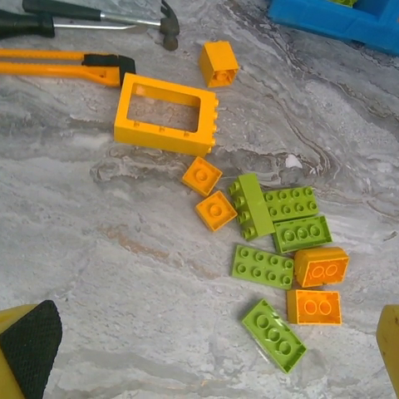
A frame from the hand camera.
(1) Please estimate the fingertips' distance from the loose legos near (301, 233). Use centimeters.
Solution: Approx. 27.6 centimeters.
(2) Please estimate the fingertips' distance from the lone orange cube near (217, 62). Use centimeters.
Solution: Approx. 33.2 centimeters.
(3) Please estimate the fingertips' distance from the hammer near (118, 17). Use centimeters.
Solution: Approx. 39.1 centimeters.
